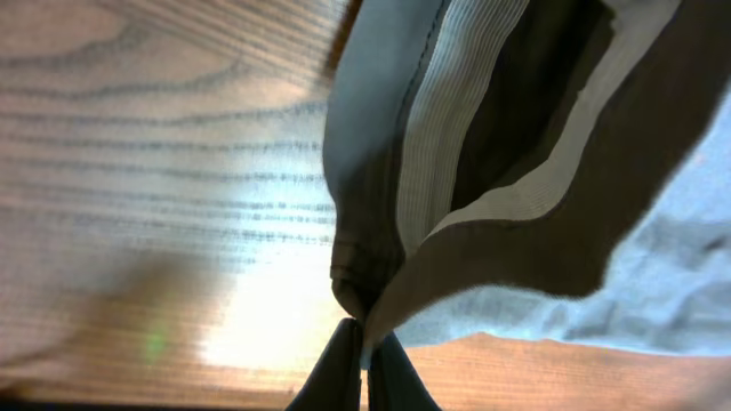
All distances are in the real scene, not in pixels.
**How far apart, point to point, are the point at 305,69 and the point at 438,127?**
The actual distance between the point at 305,69 and the point at 438,127 is close to 5.2 cm.

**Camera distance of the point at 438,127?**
The distance between the camera and the point at 438,127 comes out to 13.9 cm.

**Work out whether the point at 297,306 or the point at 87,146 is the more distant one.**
Out of the point at 297,306 and the point at 87,146, the one further from the camera is the point at 297,306.

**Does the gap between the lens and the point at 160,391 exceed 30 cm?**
no

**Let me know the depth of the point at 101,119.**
In camera coordinates, the point at 101,119 has a depth of 12.5 cm.

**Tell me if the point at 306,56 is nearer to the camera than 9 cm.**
no

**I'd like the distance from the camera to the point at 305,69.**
The estimated depth of the point at 305,69 from the camera is 12.8 cm.

